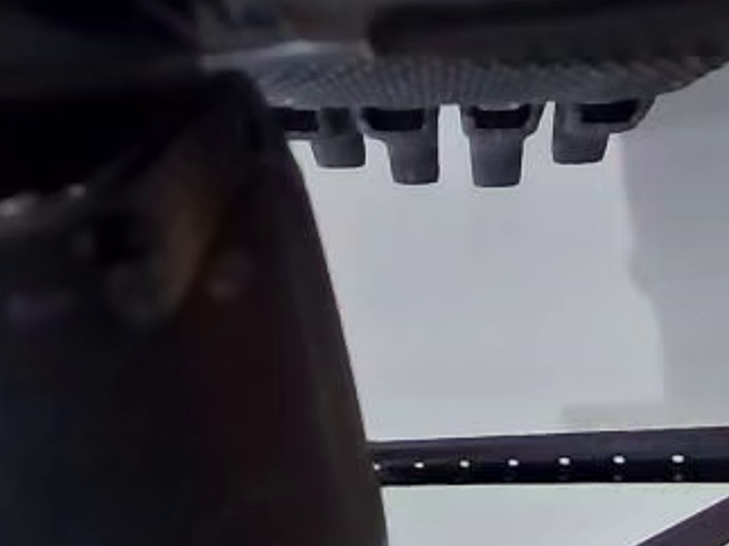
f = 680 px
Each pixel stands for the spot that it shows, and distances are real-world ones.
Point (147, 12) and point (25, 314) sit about 2.6 cm from each other.
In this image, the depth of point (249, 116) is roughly 6.0 cm.
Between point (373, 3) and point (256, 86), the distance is 1.5 cm.
